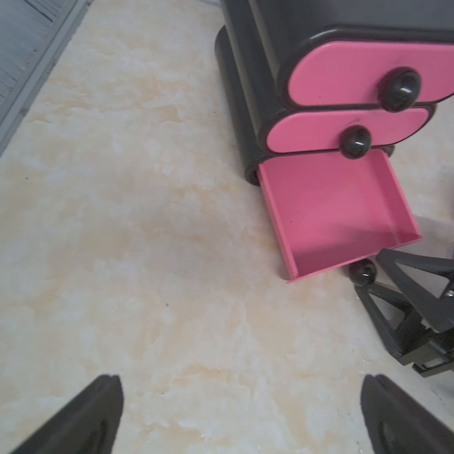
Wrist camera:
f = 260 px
jaw tips to the bottom drawer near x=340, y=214 forward along the tool axis: 232 mm
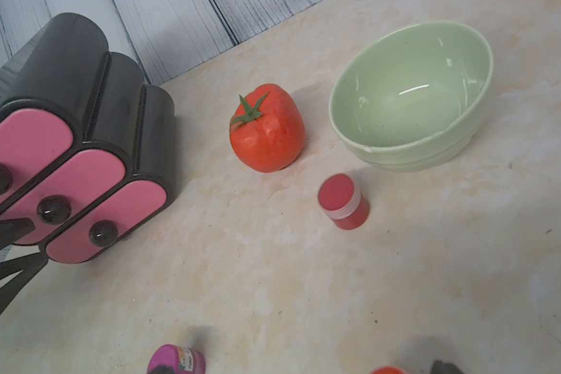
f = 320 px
jaw tips to the green bowl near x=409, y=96 forward along the tool axis: 216 mm
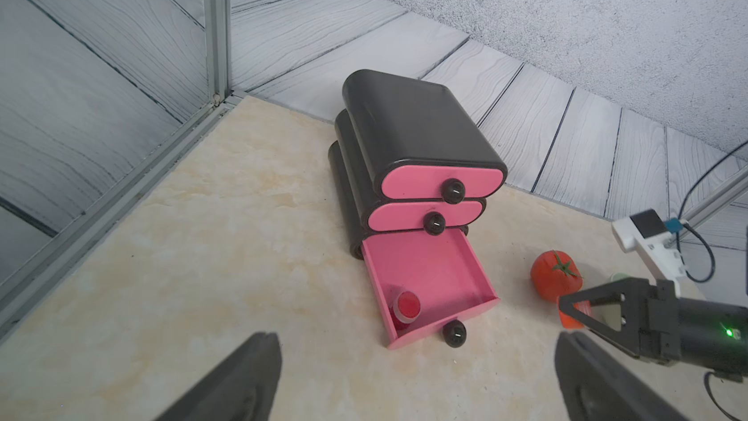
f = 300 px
jaw tips to the tomato near x=554, y=274 forward along the tool axis: 283 mm
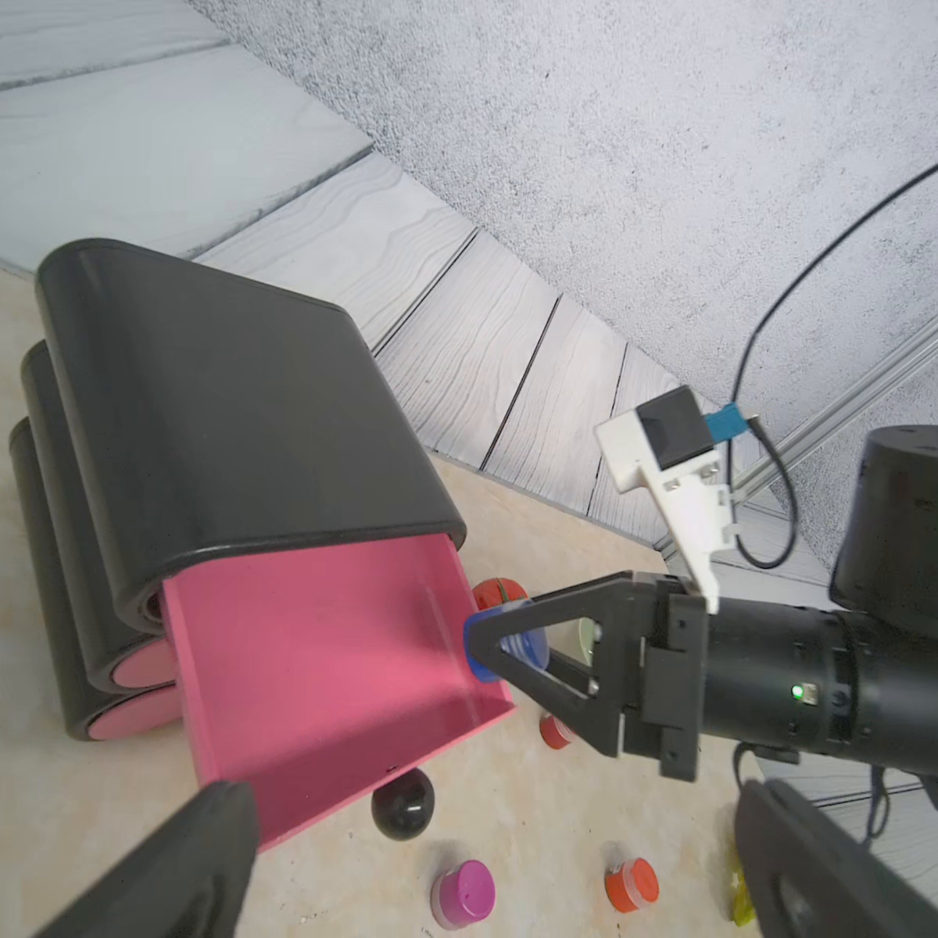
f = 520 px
jaw tips to the magenta can forward along the tool axis: 135 mm
